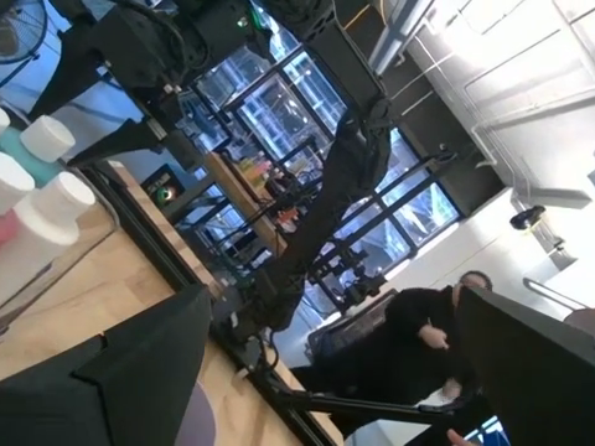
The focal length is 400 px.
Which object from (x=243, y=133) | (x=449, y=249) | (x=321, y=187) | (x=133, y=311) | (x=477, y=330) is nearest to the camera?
(x=477, y=330)

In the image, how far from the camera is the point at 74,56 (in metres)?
0.331

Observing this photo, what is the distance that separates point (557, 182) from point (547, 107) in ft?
3.192

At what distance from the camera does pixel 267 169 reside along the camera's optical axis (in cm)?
241.6

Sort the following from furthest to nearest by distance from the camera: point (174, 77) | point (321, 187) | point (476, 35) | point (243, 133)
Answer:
point (243, 133) → point (476, 35) → point (321, 187) → point (174, 77)

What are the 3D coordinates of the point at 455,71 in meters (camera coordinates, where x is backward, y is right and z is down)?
(-4.324, 1.720, -1.650)

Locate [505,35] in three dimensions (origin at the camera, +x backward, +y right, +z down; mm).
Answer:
(-3298, 1732, -1566)

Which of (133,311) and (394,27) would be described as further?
(394,27)

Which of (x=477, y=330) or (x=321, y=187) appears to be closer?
(x=477, y=330)

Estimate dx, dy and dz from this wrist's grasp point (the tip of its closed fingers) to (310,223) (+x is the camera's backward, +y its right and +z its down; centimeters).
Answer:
(-50.2, 0.8, -1.9)

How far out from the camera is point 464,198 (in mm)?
4873

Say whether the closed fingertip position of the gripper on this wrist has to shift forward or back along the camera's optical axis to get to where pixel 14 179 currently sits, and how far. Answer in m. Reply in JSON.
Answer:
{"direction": "forward", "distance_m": 0.103}

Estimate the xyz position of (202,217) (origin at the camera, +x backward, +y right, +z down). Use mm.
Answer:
(-3041, -711, -41)

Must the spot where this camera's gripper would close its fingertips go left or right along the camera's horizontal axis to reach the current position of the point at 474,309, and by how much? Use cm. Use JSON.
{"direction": "right", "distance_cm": 3.1}

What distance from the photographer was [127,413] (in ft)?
0.209

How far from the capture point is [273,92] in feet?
14.317

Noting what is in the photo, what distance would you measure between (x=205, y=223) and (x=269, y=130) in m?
1.644

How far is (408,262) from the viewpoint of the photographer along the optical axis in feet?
15.717

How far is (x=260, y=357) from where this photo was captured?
704 mm

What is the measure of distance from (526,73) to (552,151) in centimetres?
85.7

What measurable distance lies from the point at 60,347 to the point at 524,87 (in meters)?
4.121

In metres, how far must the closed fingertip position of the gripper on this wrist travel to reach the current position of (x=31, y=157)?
0.271

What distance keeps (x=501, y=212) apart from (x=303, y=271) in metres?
4.786

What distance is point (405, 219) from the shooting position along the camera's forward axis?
4888mm

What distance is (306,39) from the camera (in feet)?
1.304

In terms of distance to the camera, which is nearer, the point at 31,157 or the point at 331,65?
the point at 31,157

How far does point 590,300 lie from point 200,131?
4.223 m
